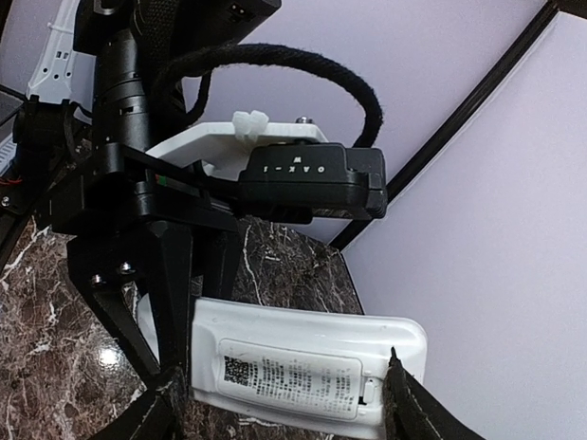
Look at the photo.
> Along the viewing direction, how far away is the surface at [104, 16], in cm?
Roughly 14.7 centimetres from the viewpoint.
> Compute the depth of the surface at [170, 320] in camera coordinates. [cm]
I'd estimate 11.7 centimetres.
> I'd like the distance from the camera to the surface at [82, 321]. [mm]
Approximately 327 millimetres.
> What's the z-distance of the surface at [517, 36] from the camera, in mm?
The surface at [517, 36] sits about 620 millimetres away.
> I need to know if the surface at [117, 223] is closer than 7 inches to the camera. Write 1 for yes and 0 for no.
1
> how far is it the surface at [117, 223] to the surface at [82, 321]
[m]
Straight line: 0.310 metres.
